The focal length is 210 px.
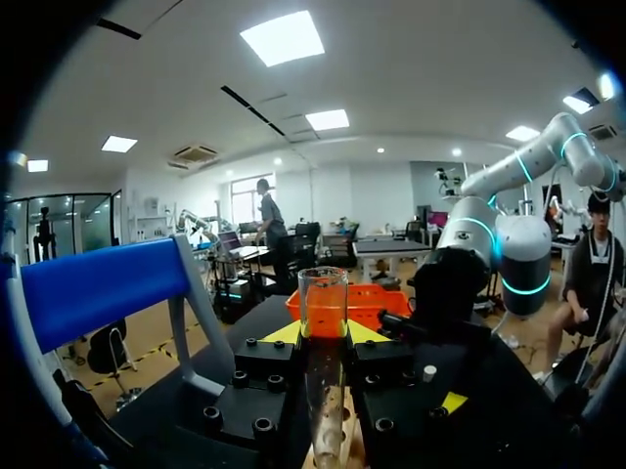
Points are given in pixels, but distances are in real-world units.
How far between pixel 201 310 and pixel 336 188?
5.189 meters

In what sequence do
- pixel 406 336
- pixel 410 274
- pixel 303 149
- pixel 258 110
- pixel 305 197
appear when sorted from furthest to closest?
pixel 305 197, pixel 303 149, pixel 410 274, pixel 258 110, pixel 406 336

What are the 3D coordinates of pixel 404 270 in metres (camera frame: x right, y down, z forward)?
(1.461, 0.456, 3.539)

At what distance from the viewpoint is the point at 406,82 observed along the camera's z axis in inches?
68.58

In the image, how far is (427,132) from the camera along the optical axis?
3101mm

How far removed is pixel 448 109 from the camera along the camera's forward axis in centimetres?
218.0

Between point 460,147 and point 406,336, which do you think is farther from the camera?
point 460,147

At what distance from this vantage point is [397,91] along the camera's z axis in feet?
6.451

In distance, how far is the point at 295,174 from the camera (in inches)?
209.00

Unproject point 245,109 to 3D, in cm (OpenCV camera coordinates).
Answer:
(-106.0, -183.1, 223.2)

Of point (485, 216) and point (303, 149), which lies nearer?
point (485, 216)

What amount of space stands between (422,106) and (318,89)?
1.494 m

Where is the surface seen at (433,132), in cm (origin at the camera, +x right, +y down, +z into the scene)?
(205.9, -210.5, 306.5)

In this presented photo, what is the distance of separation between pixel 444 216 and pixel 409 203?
1.005 m

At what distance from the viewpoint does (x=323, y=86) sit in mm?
1927

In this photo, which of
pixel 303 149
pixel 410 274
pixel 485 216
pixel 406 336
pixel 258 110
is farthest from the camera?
pixel 303 149

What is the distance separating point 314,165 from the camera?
5136 mm

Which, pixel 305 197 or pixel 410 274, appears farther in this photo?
pixel 305 197

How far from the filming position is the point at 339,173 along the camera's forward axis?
5.099 metres

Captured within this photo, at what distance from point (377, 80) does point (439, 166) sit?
3822 millimetres

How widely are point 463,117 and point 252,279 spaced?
404.6 cm

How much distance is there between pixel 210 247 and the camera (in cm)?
262.0

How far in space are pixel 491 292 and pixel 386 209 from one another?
3360mm
